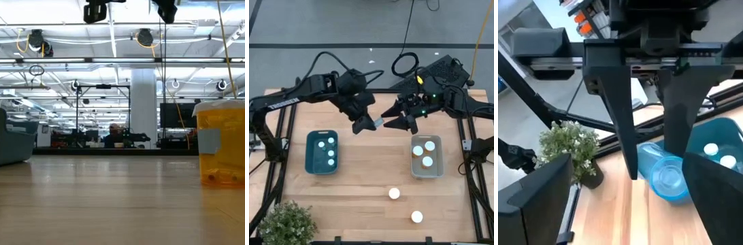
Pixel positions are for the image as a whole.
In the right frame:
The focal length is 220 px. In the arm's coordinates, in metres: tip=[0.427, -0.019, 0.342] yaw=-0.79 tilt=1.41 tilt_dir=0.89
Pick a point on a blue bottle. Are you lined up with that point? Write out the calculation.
Blue bottle: at (667, 178)
Spot straight below the gripper: (642, 180)
Offset right in the image ≈ 0.012 m
Offset up in the image ≈ -0.001 m
Image right, in the arm's axes = (cos(yaw), sin(yaw)) = (cos(-0.79), sin(-0.79)) = (0.704, -0.710)
Image up, in the arm's axes = (-sin(yaw), cos(yaw)) = (0.710, 0.704)
Move = offset right · image right + offset up · image up = 0.012 · (0.704, -0.710) + (-0.001) · (0.710, 0.704) = (0.008, -0.009) m
Goal = tip + move = (0.427, -0.019) + (0.008, -0.009) = (0.435, -0.028) m
Distance to move = √(0.008² + (-0.009)²) = 0.012 m
Lined up (within 0.02 m)? 0.012 < 0.02, so yes
